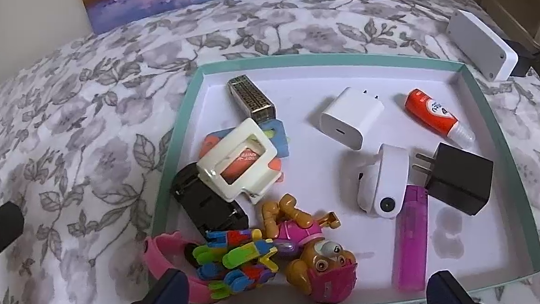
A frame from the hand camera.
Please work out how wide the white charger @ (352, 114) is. Approximately 38 millimetres
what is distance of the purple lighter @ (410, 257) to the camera Approximately 186 millimetres
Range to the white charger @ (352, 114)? Approximately 224 millimetres
